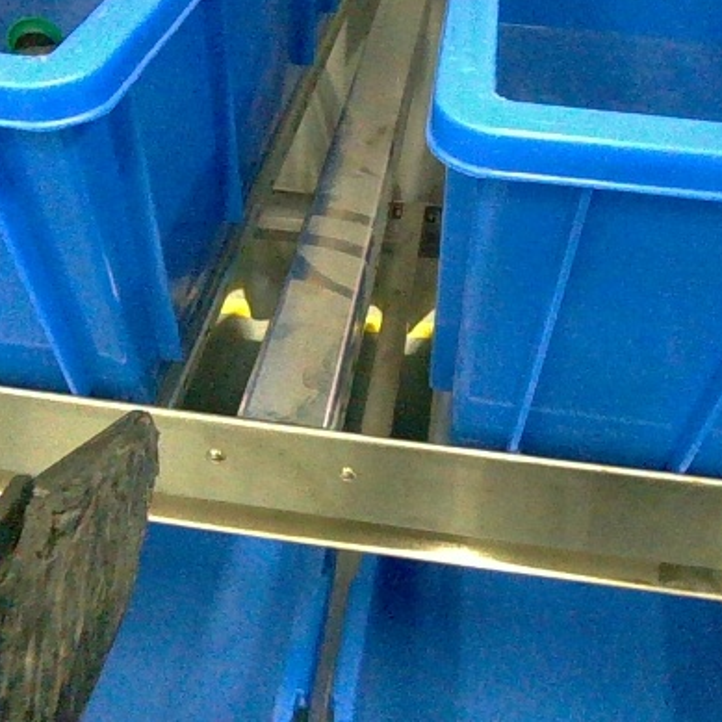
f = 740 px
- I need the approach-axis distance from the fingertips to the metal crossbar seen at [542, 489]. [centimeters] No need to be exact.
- 12 centimeters.
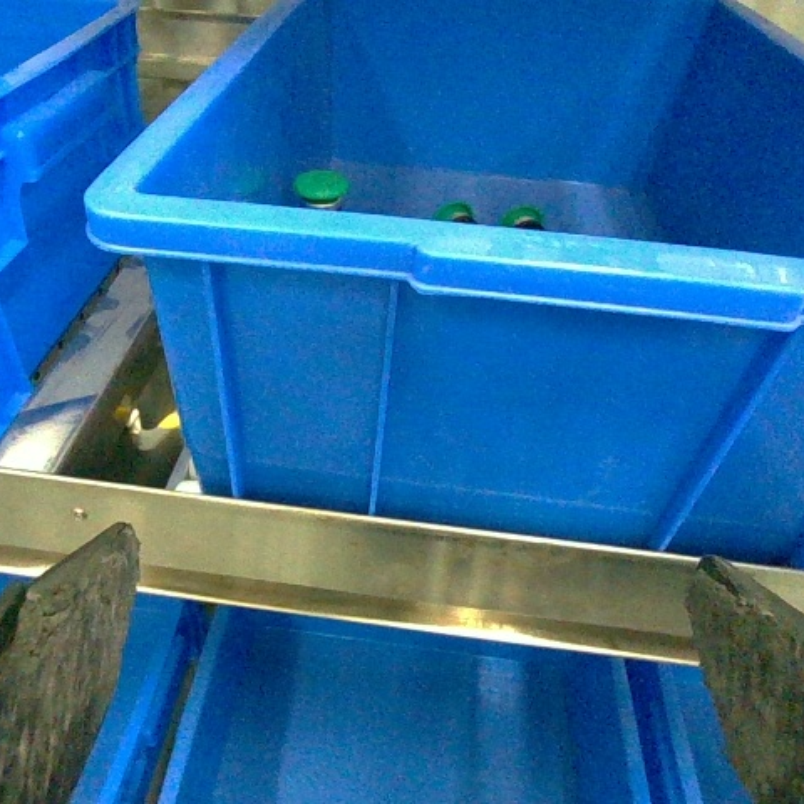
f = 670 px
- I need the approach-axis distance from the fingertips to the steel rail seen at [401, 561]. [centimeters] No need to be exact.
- 15 centimeters.
